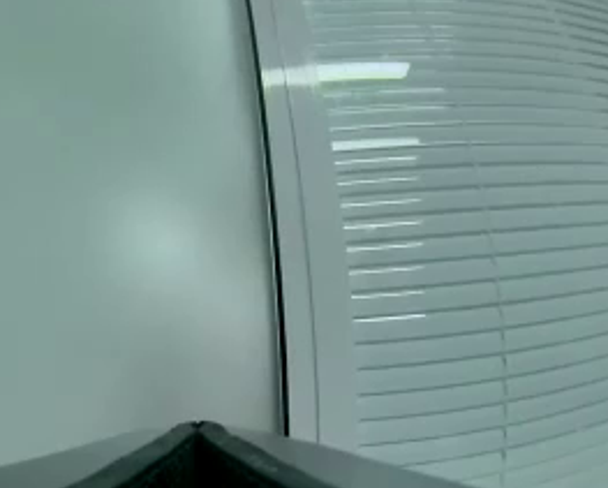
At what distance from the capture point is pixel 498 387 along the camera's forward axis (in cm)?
28.8

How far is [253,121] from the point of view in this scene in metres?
0.329

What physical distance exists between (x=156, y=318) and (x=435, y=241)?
9.95 inches

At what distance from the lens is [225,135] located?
0.324 meters

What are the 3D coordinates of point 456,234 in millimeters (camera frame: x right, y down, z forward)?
(134, -8, 309)

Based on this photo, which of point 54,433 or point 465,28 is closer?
point 54,433

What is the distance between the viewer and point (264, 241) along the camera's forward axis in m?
0.307

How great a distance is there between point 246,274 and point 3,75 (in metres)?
0.424

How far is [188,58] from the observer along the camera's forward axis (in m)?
0.339

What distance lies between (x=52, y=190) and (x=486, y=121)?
448 mm

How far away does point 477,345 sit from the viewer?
0.293 metres

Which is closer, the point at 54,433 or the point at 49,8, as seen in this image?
the point at 54,433

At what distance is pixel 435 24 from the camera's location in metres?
0.353

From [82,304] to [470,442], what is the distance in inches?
14.61

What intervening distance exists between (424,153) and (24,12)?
1.848 feet

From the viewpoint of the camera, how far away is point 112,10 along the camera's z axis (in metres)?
0.349

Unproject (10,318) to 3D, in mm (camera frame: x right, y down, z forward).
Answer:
(-295, 79, 270)

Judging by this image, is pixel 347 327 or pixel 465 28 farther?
pixel 465 28

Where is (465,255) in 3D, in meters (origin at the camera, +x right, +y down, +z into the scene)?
(0.141, 0.010, 0.307)

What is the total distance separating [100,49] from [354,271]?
1.246ft

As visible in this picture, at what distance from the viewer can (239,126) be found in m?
0.327
